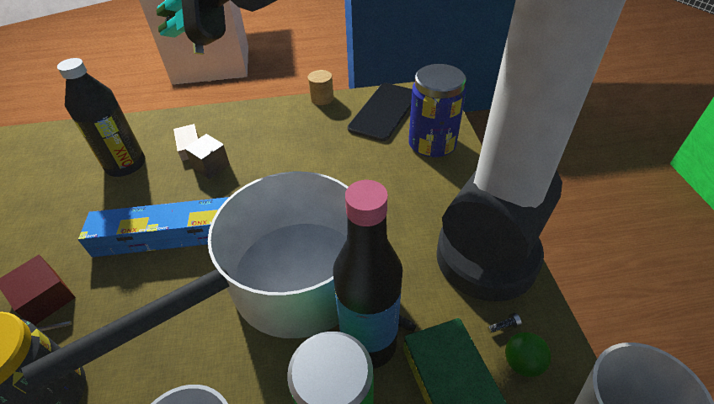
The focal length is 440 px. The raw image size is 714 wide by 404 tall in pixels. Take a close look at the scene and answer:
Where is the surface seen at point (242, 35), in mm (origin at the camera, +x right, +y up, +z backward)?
(-579, 844, -2228)

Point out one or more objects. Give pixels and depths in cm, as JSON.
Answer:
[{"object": "phone", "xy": [382, 112], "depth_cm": 75.0}, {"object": "ball", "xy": [528, 354], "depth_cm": 42.2}, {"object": "cube", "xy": [207, 156], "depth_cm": 63.8}, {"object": "bottle", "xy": [369, 273], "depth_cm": 34.4}]

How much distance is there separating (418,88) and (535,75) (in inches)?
11.64

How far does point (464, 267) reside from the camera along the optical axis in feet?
1.635

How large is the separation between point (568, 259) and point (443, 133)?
0.975 metres

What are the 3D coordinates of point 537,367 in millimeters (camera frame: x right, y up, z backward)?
(173, -159, -421)

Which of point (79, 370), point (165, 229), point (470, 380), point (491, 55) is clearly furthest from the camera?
point (491, 55)

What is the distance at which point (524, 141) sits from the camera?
14.46 inches

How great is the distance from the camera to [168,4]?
0.604 m

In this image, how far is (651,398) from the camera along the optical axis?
0.377 metres

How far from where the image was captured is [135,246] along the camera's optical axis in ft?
1.840

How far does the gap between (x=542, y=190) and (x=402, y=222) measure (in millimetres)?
214

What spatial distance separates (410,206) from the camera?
611mm

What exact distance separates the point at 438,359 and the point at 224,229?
0.271 m

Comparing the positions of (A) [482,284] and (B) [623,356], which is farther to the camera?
(A) [482,284]

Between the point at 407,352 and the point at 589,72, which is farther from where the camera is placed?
the point at 407,352

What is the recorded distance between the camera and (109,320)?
0.505 metres

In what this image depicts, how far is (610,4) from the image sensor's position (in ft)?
0.933
